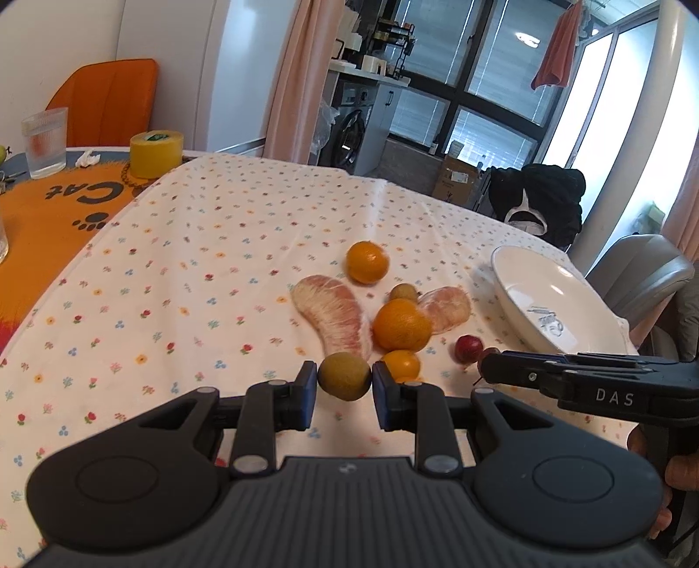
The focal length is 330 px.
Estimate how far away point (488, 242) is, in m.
0.453
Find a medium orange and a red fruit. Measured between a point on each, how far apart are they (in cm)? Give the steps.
Medium orange: at (367, 261), depth ≈ 27.8 cm
Red fruit: at (469, 346), depth ≈ 23.8 cm
Gap in the image plane ≈ 10.3 cm
Depth gap = 27.8 - 23.8 = 4.0 cm
Total distance = √(gap in the image plane² + depth gap²) = √(10.3² + 4.0²) = 11.0 cm
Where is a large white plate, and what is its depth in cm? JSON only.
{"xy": [554, 310], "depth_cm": 34.5}
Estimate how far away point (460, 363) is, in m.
0.248
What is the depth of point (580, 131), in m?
1.369
